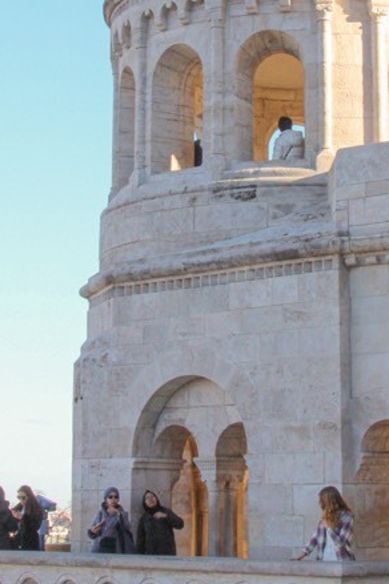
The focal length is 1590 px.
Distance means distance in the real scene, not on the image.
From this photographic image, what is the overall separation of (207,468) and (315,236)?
2.94 meters

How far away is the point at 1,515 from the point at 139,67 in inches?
221

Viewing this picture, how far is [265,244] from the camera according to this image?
15339 millimetres

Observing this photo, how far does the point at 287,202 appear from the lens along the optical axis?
682 inches

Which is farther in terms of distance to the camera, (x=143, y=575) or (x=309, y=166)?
(x=309, y=166)

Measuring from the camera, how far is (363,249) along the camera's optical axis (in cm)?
1470

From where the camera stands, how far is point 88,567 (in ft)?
48.0

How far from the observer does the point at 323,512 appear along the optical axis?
1373 centimetres

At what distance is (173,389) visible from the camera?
1672 cm

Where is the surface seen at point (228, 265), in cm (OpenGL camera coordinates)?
(34, 26, -1578)

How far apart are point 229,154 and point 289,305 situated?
307cm

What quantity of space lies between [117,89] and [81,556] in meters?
7.11

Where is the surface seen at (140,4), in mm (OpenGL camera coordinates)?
(-645, 3419, -18820)

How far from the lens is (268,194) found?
57.1ft

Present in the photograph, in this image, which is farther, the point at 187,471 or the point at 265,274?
the point at 187,471

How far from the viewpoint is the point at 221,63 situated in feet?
58.7

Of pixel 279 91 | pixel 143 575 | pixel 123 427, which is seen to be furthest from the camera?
pixel 279 91

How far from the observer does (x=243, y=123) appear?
17.9m

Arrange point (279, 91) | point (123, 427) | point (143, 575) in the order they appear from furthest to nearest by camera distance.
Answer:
point (279, 91) > point (123, 427) > point (143, 575)

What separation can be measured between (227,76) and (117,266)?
2.58 meters

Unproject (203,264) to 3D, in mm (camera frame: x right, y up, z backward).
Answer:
(87, 281, -16010)

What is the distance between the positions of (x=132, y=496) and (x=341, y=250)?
3.86 meters
